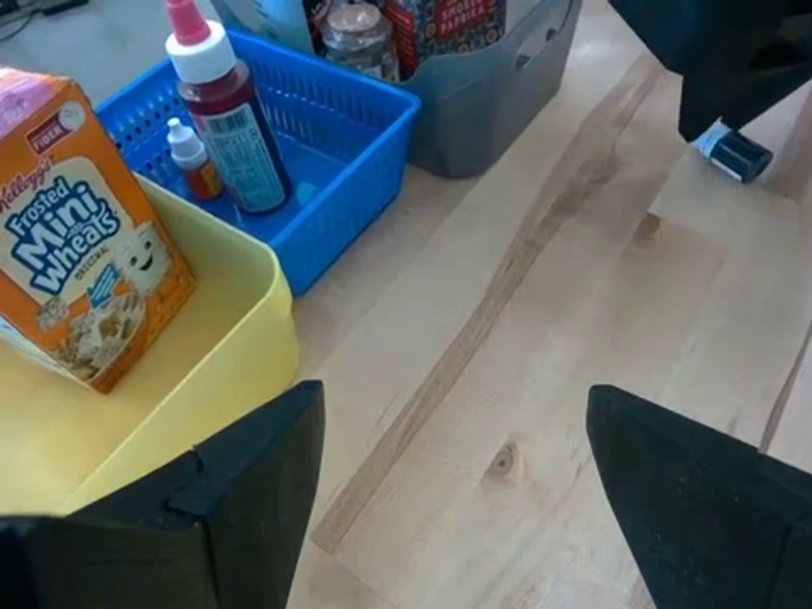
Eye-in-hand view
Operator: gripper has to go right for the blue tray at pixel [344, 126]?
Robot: nope
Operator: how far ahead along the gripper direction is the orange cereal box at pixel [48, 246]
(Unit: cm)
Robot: 9.9
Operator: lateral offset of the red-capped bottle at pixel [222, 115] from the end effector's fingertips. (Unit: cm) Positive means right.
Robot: -9.7
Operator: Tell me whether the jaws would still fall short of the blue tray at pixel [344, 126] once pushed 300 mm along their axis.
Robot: nope
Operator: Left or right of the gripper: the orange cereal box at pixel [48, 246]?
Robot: left
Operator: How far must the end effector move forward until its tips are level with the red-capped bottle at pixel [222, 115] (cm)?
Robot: 17.4
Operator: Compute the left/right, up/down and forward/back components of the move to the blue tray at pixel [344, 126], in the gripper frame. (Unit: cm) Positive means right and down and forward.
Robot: -4.6, -4.7, 22.1
